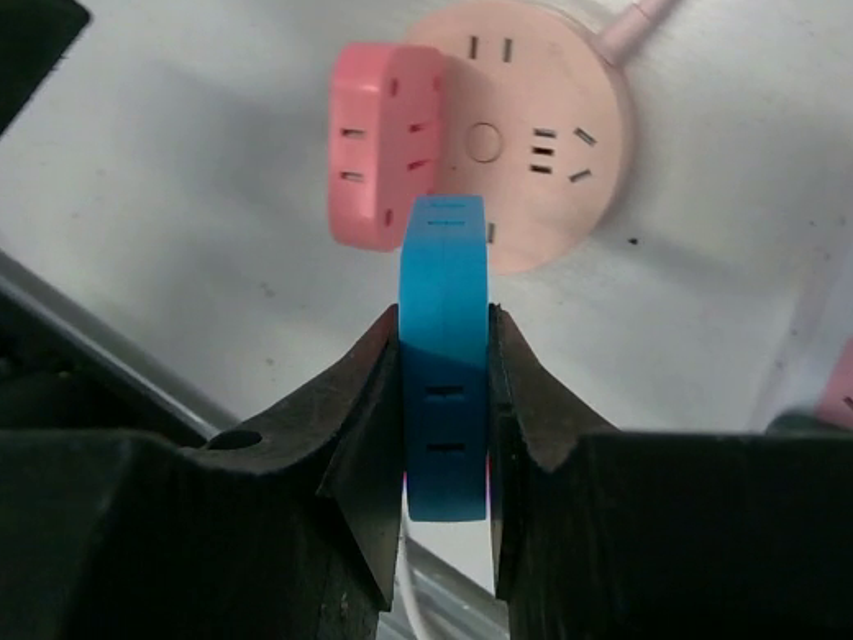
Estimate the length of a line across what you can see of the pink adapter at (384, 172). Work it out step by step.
Actual span ≈ 6.2 cm
Opposite edges: (382, 250), (389, 43)
Span in the image = sqrt((389 - 382)^2 + (250 - 43)^2) = 207 px
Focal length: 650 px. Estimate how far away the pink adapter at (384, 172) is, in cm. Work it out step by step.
Depth = focal length * actual span / span in the image = 650 * 6.2 / 207 = 19.5 cm
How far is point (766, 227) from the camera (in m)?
0.232
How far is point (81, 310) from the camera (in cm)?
38.7
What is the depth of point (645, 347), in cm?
26.0
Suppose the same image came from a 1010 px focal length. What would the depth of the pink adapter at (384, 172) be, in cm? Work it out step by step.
Depth = focal length * actual span / span in the image = 1010 * 6.2 / 207 = 30.3 cm
